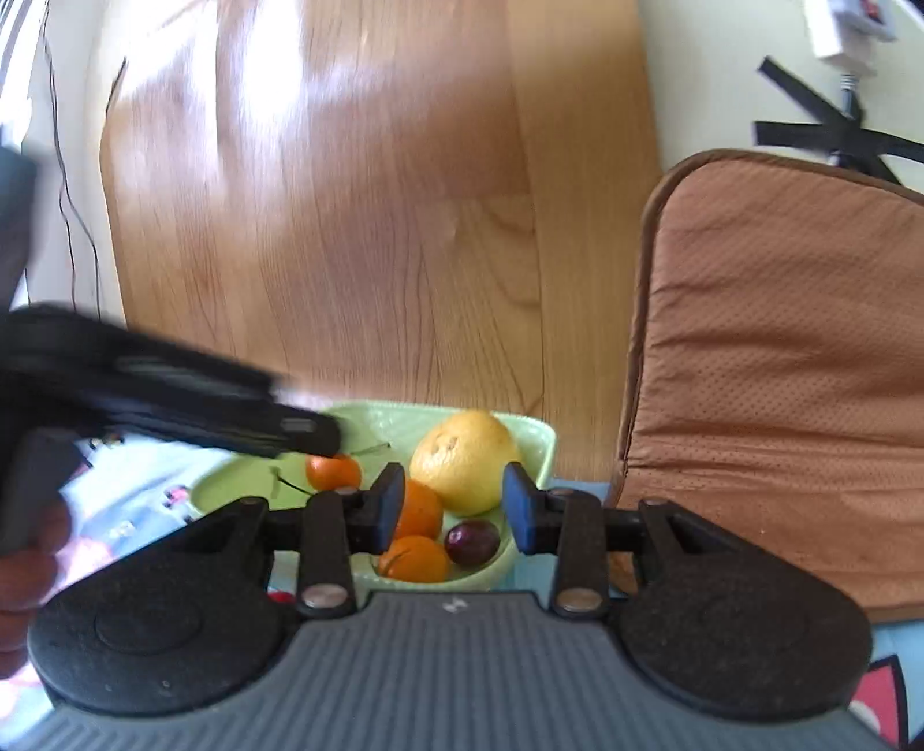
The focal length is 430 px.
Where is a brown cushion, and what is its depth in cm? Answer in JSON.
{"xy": [774, 394], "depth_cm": 23.4}
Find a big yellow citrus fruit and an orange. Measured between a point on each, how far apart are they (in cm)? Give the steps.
Big yellow citrus fruit: at (460, 460), depth: about 22.8 cm
Orange: at (421, 512), depth: about 21.4 cm
Offset across the image: about 3.2 cm
Depth offset = 22.8 - 21.4 = 1.4 cm
Distance = sqrt(offset across the image^2 + depth offset^2) = sqrt(3.2^2 + 1.4^2) = 3.5 cm
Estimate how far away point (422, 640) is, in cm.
4.8
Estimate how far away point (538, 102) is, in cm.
23.7
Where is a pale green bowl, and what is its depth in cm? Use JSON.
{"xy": [373, 423], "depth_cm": 31.3}
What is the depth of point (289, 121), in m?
0.318
